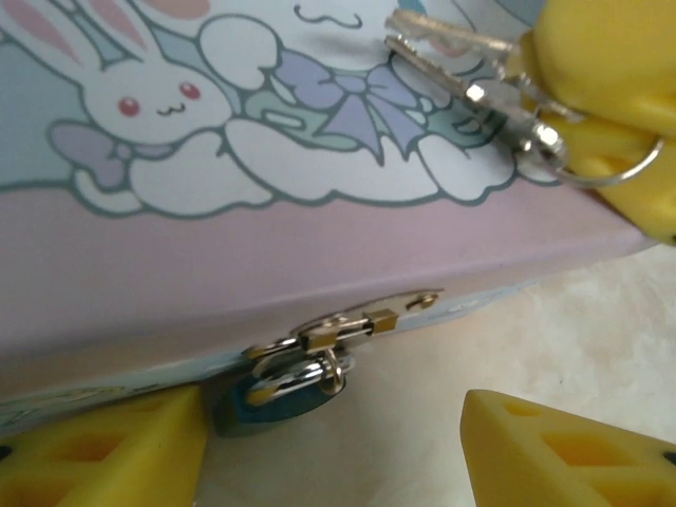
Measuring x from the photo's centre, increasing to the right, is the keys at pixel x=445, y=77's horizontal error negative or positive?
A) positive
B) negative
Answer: A
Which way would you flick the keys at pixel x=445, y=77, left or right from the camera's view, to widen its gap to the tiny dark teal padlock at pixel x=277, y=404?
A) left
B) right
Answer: B
